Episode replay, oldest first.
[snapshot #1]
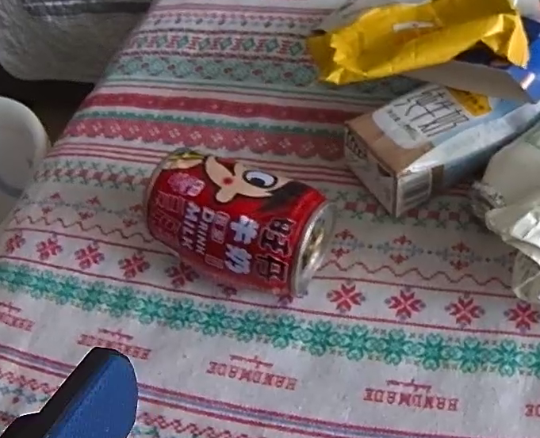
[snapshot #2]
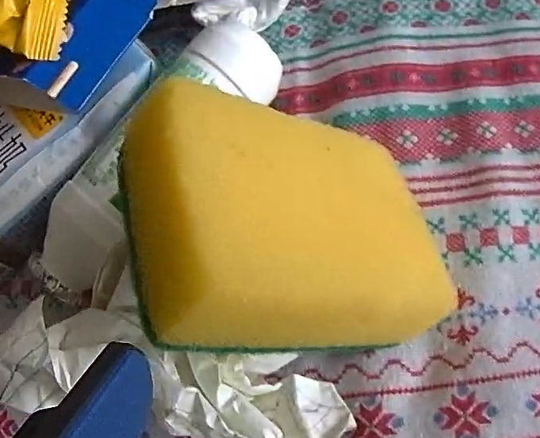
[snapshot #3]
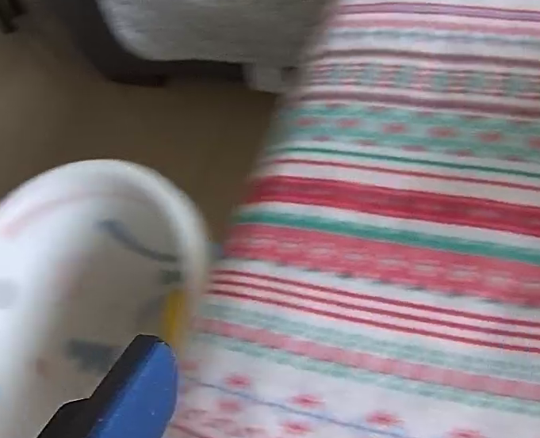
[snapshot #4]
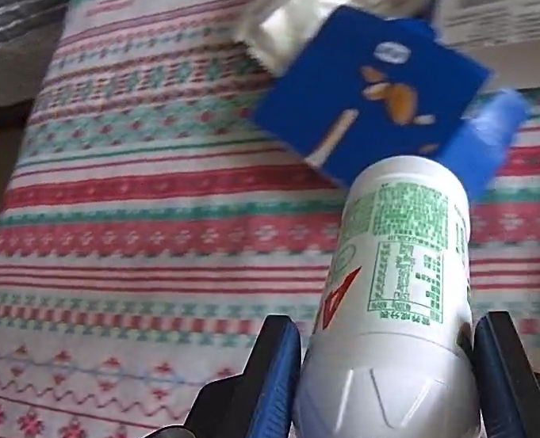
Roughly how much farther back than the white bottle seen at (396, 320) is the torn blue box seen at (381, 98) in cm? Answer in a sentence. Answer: How much farther the torn blue box seen at (381, 98) is than the white bottle seen at (396, 320) from the camera: 12.8 cm.
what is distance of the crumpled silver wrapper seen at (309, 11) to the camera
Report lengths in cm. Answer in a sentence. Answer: Relative to the camera, the crumpled silver wrapper seen at (309, 11) sits at a depth of 28.7 cm.
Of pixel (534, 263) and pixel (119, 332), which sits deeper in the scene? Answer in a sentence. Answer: Ranking pixel (534, 263) and pixel (119, 332) by depth, the farther comes out as pixel (119, 332).
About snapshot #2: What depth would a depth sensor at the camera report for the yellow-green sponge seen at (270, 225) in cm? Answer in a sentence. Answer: Measured from the camera, the yellow-green sponge seen at (270, 225) is 14.2 cm away.
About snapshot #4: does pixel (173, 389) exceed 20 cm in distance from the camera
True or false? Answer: True
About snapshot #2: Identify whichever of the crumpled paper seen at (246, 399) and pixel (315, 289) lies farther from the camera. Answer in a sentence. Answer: Between pixel (315, 289) and the crumpled paper seen at (246, 399), the one that lies farther from the camera is the crumpled paper seen at (246, 399).
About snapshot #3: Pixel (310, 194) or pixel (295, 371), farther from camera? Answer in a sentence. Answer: Seen from the camera, of pixel (310, 194) and pixel (295, 371) the further one is pixel (310, 194).
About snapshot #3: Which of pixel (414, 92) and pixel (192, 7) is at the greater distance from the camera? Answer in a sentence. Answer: Comparing pixel (414, 92) with pixel (192, 7), the object at greater depth is pixel (192, 7).
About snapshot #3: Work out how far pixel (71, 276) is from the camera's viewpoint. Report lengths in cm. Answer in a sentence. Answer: The range from the camera to pixel (71, 276) is 42.3 cm.
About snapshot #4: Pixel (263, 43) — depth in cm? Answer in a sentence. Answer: Pixel (263, 43) is at a depth of 29.0 cm.
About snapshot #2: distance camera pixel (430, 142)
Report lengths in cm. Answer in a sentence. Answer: Looking through the camera, pixel (430, 142) is about 21.2 cm away.
